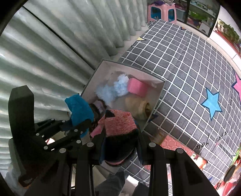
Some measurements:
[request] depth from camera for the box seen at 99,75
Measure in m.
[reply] 0.294 m.
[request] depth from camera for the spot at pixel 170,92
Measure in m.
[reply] 0.292 m.
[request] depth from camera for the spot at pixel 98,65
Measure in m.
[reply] 0.270 m.
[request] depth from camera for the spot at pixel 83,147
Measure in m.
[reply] 0.071 m.
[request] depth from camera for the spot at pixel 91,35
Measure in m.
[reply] 0.596 m.
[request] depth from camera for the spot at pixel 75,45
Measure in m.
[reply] 0.557 m.
